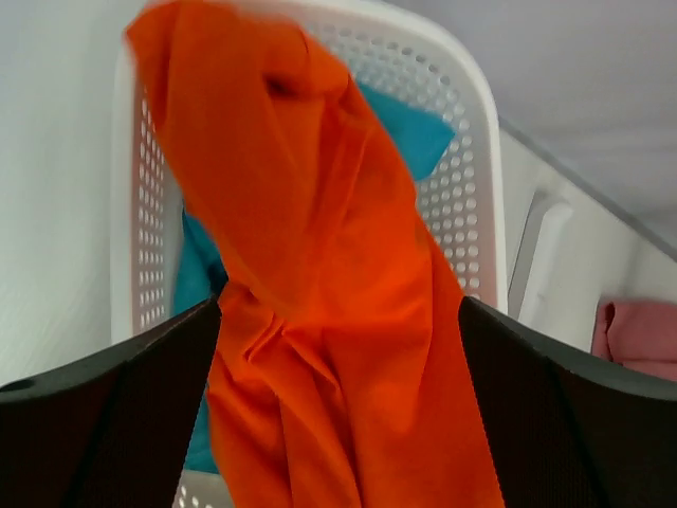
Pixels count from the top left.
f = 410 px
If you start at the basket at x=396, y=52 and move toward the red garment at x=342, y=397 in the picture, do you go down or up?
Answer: down
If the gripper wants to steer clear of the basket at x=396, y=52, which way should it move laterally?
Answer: left
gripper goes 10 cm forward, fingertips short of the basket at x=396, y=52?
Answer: yes
